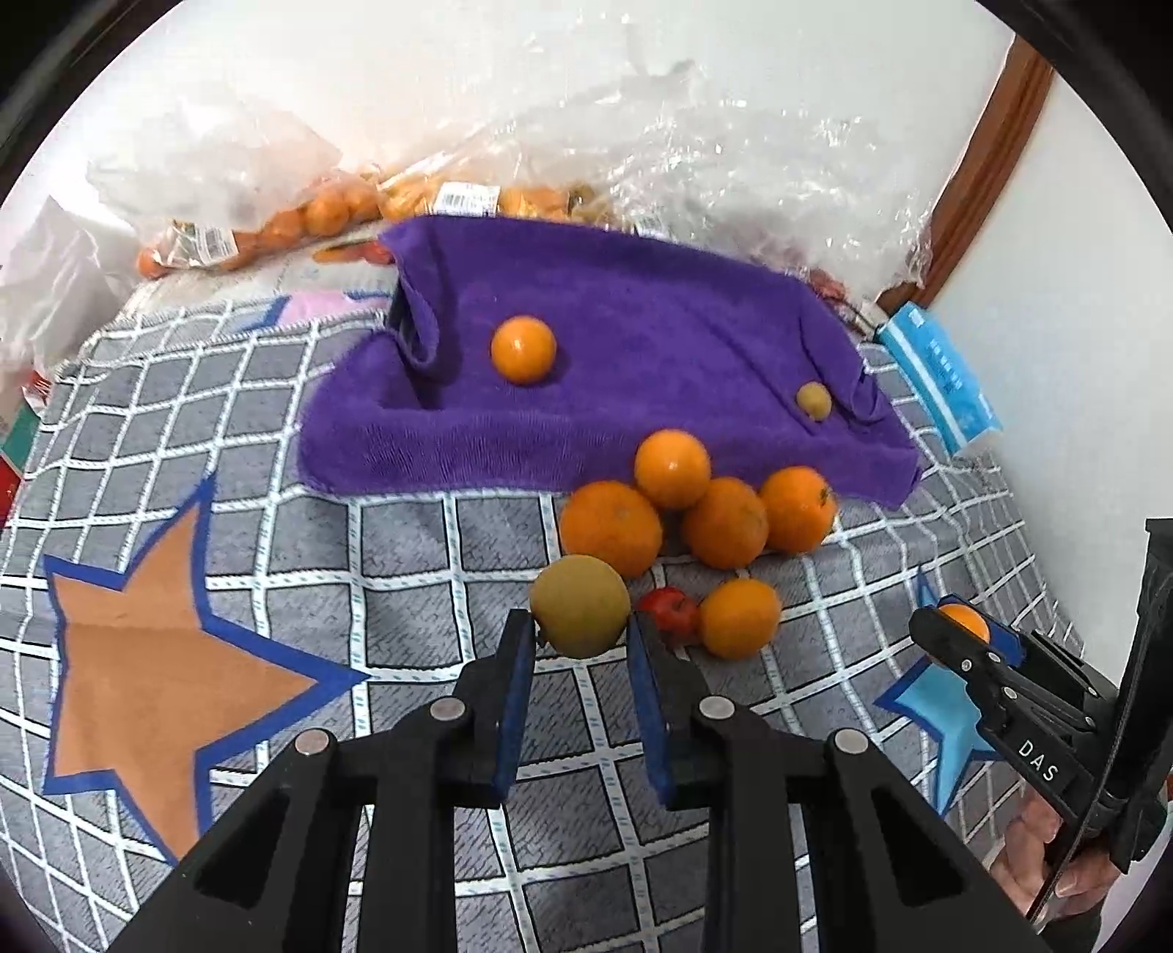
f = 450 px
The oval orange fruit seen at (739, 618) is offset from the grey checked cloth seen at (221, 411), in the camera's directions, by 25.1 centimeters right, 9.4 centimeters down and 1.7 centimeters back.
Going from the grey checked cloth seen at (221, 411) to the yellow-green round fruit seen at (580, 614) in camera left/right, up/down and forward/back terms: 19.0 centimeters right, 7.9 centimeters down and 6.5 centimeters back.
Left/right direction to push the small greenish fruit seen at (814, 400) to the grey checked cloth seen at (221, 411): left.
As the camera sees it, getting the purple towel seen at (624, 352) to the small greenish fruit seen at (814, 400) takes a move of 12.9 centimeters right, 2.3 centimeters down and 0.3 centimeters forward.
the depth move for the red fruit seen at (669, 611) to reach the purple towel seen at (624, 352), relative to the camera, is farther
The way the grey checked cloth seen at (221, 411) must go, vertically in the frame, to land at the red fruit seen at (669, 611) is down.
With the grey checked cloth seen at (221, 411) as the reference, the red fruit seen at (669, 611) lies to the right in the picture.
